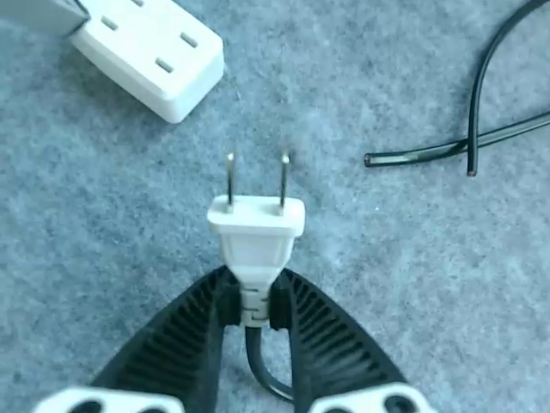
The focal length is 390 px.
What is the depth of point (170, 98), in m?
0.120
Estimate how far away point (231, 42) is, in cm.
14.5
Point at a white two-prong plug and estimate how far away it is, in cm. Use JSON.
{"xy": [259, 228], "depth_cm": 9.9}
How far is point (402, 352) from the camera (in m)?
0.144
